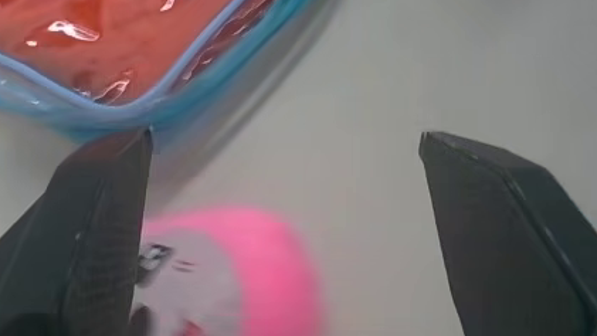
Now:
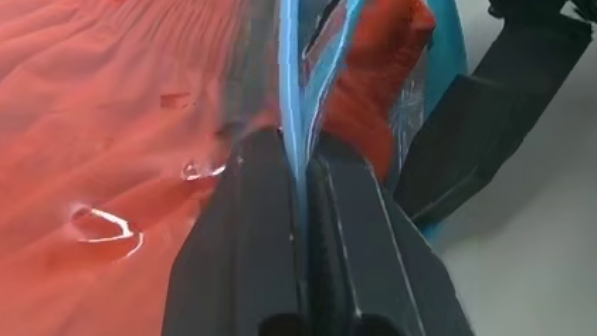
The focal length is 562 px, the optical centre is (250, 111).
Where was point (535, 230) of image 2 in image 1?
out of view
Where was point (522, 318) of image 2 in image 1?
out of view
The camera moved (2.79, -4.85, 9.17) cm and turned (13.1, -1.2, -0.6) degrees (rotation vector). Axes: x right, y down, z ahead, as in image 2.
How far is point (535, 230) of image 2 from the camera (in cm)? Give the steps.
Match in image 1: out of view, so can't triangulate
Depth ≈ 14.1 cm
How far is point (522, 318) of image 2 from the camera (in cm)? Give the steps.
Match in image 1: out of view, so can't triangulate
Depth ≈ 13.1 cm
